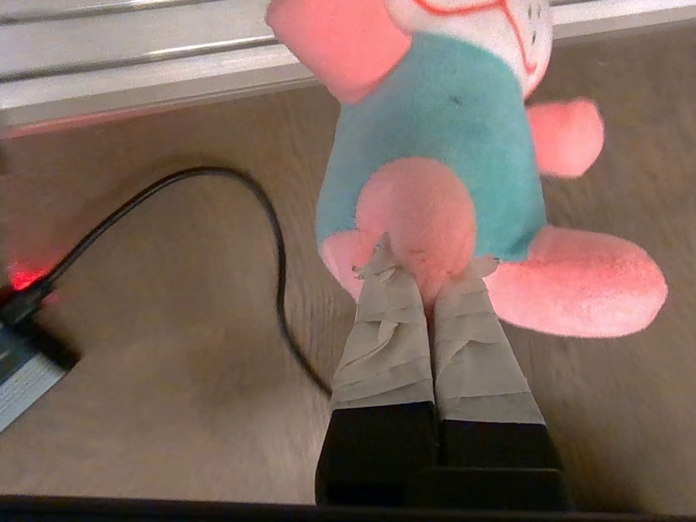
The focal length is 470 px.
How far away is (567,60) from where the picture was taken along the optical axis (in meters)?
0.552

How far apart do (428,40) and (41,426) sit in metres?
0.544

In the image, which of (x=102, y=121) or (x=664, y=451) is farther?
(x=664, y=451)

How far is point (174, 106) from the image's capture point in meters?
0.465

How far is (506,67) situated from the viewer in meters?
0.171

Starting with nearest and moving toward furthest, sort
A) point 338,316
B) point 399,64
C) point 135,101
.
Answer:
1. point 399,64
2. point 135,101
3. point 338,316

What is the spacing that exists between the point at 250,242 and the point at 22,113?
0.223 meters

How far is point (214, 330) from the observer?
0.518 m

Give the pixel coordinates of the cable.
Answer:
[261, 193]

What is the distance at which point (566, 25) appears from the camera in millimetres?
475

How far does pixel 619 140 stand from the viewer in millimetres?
585

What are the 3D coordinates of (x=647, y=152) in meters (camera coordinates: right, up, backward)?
(0.397, 0.143, -0.596)

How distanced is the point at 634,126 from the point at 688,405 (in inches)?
17.09

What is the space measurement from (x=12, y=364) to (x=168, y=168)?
0.755 ft

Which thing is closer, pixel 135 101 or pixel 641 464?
pixel 135 101

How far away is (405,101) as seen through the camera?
156 millimetres

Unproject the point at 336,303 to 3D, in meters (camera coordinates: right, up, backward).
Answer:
(-0.012, -0.049, -0.541)

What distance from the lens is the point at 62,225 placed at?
0.472 m
